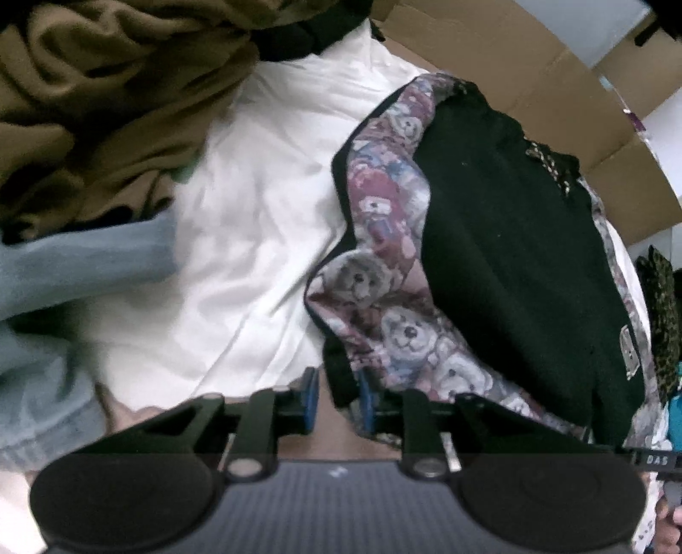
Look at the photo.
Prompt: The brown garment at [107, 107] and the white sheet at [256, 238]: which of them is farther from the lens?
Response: Of the two, the brown garment at [107, 107] and the white sheet at [256, 238], the farther is the white sheet.

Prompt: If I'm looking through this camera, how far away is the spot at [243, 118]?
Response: From the lens, the spot at [243, 118] is about 18.0 centimetres away.

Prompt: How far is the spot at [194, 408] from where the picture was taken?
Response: The spot at [194, 408] sits 8.6 centimetres from the camera.

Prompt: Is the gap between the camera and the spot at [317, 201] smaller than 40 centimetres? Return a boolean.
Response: True

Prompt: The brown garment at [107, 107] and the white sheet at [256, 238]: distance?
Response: The direct distance between the brown garment at [107, 107] and the white sheet at [256, 238] works out to 10.5 centimetres.

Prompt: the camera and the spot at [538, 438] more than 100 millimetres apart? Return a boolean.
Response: False

